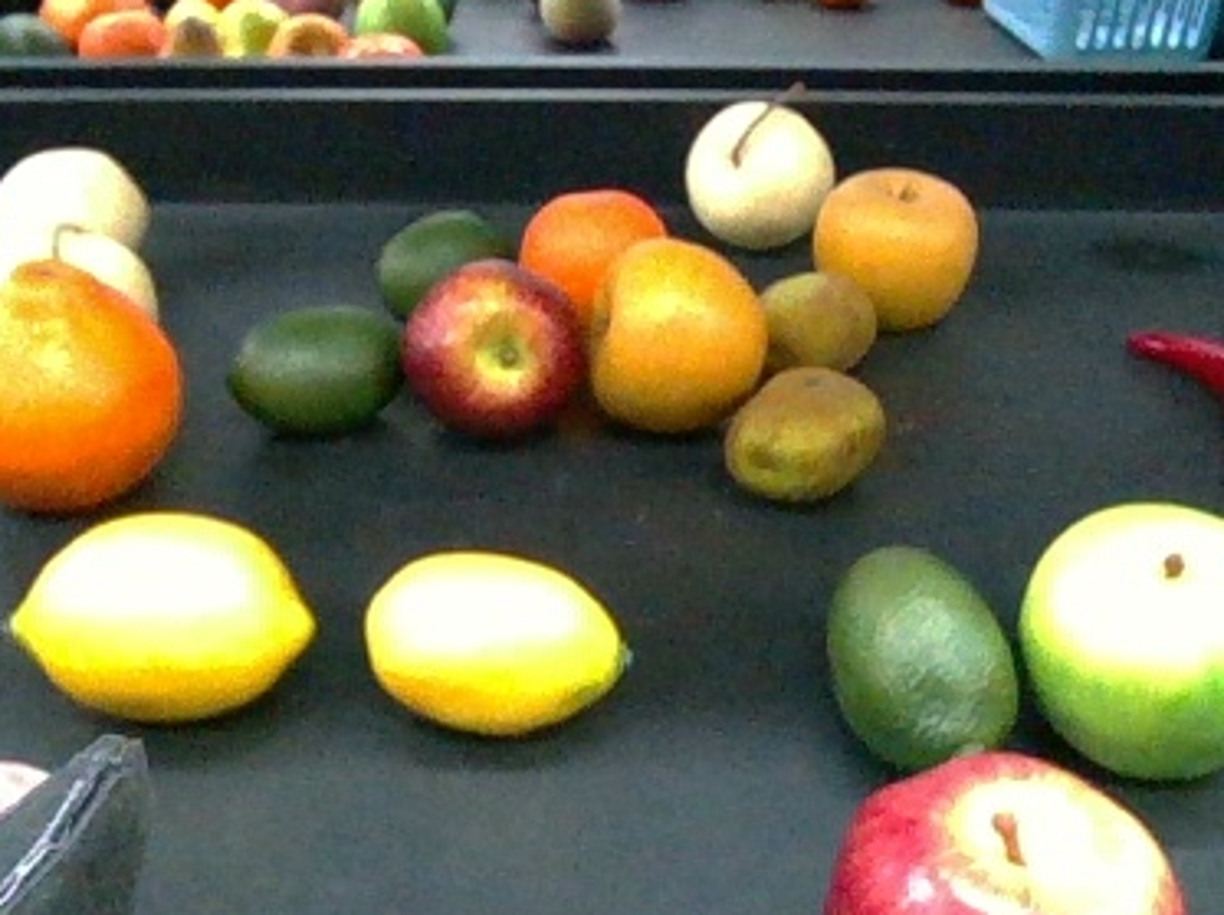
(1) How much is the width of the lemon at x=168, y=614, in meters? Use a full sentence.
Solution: The true width of the lemon at x=168, y=614 is 0.080 meters.
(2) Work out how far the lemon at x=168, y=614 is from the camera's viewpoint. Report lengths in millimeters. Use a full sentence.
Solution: The z-distance from the camera to the lemon at x=168, y=614 is 422 millimeters.
